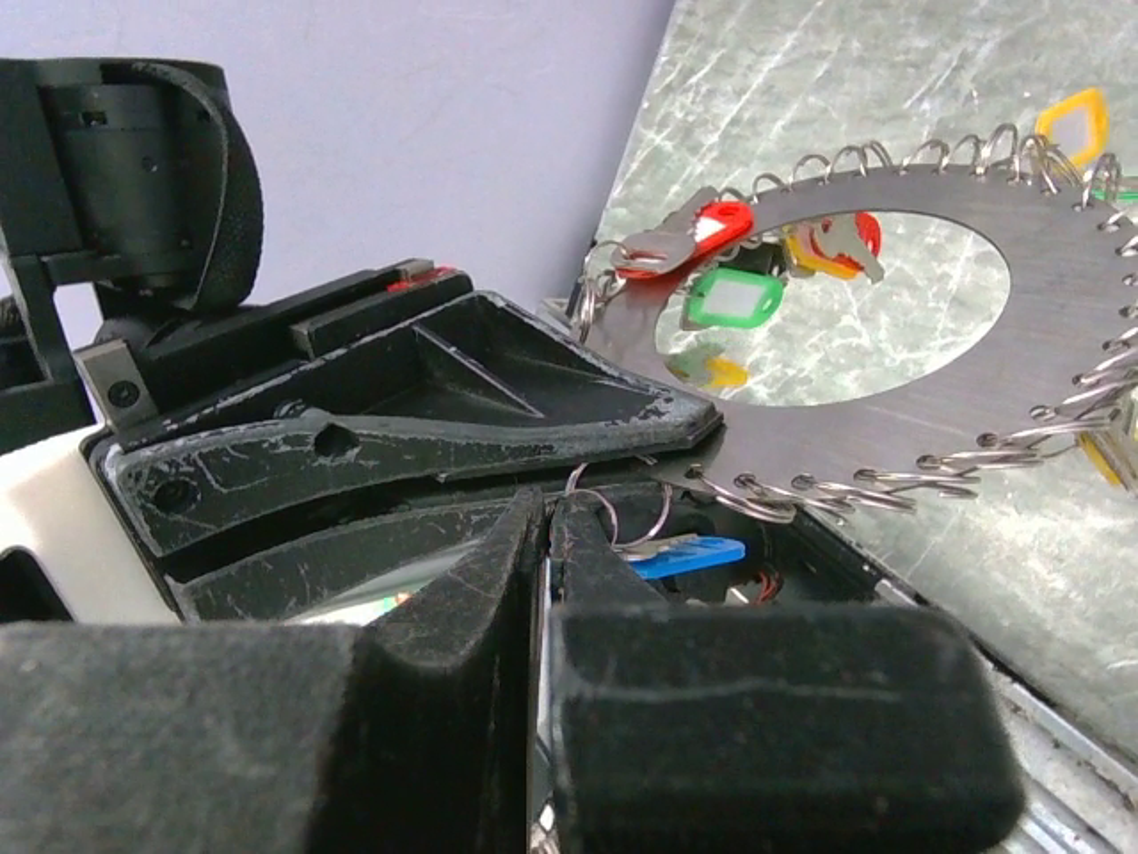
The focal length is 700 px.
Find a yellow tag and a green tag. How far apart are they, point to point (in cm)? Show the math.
Yellow tag: at (1076, 123), depth ~ 35.6 cm
Green tag: at (729, 298), depth ~ 21.8 cm
Gap in the image plane ~ 23.8 cm
Depth gap = 35.6 - 21.8 = 13.8 cm
Total distance = sqrt(gap in the image plane**2 + depth gap**2) = sqrt(23.8**2 + 13.8**2) = 27.5 cm
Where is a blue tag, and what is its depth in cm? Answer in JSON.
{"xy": [705, 552], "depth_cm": 15.4}
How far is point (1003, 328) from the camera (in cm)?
14.7
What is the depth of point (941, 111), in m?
0.404
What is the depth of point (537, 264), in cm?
64.6
